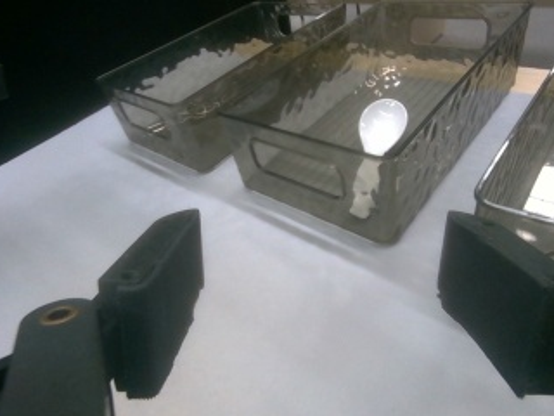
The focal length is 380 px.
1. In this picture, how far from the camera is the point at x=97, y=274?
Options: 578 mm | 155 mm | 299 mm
299 mm
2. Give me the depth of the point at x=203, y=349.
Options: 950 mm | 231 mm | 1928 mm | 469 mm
231 mm
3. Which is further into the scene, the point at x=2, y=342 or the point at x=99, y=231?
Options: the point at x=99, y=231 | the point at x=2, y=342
the point at x=99, y=231
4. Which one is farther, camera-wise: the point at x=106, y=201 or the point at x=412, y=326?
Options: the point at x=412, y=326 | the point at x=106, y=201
the point at x=106, y=201
